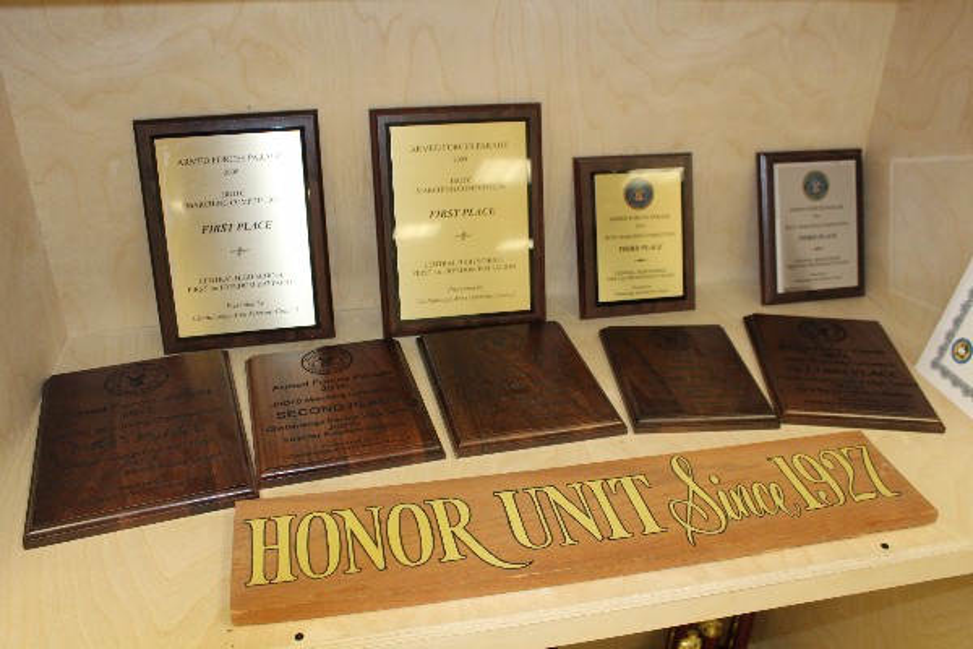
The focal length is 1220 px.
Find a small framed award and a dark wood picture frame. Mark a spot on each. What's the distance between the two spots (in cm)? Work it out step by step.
Small framed award: pixel (237, 227), depth ≈ 154.5 cm
Dark wood picture frame: pixel (214, 195), depth ≈ 152.9 cm
Gap across the image ≈ 4.7 cm
Depth gap = 154.5 − 152.9 = 1.6 cm
Total distance = √(gap across the image² + depth gap²) = √(4.7² + 1.6²) = 5.0 cm
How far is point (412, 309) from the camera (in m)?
1.600
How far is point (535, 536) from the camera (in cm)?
126.9
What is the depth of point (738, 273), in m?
1.812
